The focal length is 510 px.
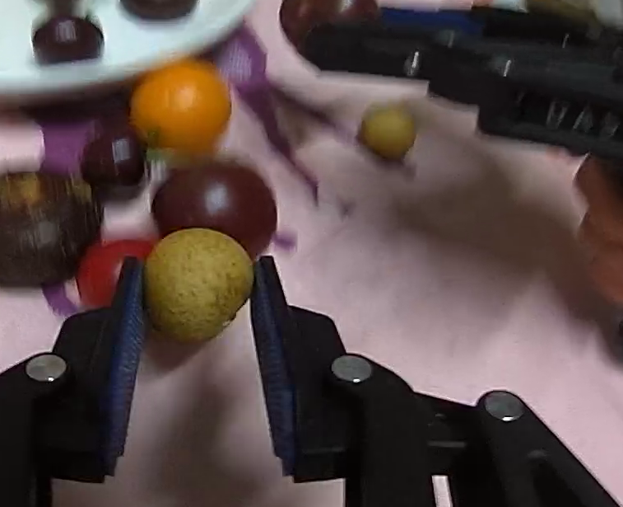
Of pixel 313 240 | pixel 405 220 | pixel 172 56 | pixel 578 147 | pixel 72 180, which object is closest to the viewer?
pixel 578 147

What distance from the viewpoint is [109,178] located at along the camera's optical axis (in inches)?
6.02

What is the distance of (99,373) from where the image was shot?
78 mm

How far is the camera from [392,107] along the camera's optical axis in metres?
0.23

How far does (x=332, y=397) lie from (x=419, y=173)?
0.18m

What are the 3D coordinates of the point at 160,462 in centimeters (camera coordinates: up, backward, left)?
(-6.3, -13.5, 4.0)

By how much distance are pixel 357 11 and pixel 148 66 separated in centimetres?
7.8

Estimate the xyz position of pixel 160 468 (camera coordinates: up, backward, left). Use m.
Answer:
(-0.064, -0.134, 0.040)

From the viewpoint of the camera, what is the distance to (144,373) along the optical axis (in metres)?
0.15

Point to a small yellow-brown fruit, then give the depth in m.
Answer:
(197, 284), 0.110 m

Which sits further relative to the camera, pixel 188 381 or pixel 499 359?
pixel 499 359

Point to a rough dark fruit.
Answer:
(31, 225)

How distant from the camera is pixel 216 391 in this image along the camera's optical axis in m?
0.15

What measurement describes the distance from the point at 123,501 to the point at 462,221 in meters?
0.18

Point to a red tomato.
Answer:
(105, 270)

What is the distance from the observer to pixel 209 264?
11.2 cm

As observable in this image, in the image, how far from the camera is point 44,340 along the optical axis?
0.14 m

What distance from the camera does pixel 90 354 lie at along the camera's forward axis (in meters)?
0.08

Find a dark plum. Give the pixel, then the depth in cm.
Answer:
(216, 204), 15.0 cm

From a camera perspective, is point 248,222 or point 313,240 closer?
point 248,222

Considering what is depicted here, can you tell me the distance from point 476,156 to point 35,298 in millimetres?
227
